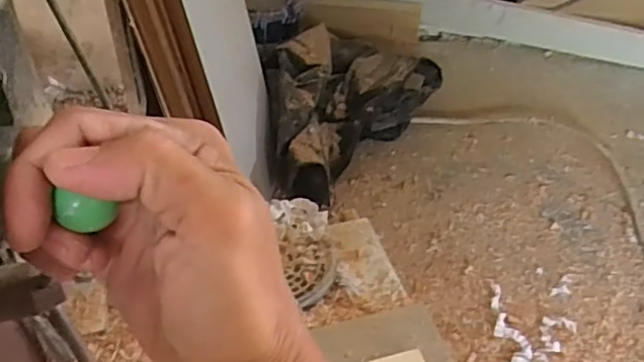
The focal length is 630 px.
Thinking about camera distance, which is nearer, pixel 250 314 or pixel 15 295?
pixel 250 314

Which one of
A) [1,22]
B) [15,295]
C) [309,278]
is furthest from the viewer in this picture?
[309,278]

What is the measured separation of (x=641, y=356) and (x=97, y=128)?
797 mm

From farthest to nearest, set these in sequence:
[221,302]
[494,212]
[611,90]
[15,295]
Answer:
[611,90]
[494,212]
[15,295]
[221,302]

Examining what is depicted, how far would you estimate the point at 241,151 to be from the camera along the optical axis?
850 millimetres

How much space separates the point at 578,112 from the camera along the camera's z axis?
1.158m

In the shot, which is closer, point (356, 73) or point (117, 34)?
point (117, 34)

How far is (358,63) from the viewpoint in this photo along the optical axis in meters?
1.015

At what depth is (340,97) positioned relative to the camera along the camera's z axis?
101.8 centimetres

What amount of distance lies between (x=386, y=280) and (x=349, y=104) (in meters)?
0.467

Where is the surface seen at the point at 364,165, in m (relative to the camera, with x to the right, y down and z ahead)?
(0.069, -0.026, 1.032)

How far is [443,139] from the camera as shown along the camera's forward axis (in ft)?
3.567

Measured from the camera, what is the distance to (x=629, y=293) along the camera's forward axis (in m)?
0.870

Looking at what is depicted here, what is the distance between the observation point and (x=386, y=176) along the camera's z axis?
1013 mm

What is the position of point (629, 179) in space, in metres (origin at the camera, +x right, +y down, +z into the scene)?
(0.506, -0.002, 1.030)

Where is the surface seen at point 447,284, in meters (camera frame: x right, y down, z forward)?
(0.174, 0.144, 0.868)

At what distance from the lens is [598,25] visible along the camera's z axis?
121.3cm

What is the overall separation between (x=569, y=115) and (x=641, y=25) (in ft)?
0.731

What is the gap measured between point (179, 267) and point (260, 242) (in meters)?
0.027

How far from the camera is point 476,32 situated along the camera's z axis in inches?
52.21

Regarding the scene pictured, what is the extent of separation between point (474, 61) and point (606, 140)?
11.97 inches

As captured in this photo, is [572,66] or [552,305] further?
[572,66]

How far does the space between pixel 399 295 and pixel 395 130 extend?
54.0 cm
